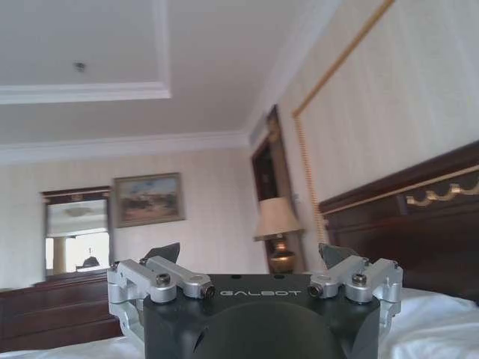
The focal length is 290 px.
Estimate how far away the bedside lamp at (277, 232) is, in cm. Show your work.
Actual size ≈ 57.3 cm
Edges: (272, 267), (283, 198)
Size in pixels = sqrt((283 - 272)^2 + (267 - 198)^2) = 70 px
Distance = focal length * actual size / size in pixels = 290 * 57.3 / 70 = 237.4 cm
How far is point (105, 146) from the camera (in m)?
3.614
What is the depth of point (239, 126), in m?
3.830
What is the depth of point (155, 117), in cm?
325.6
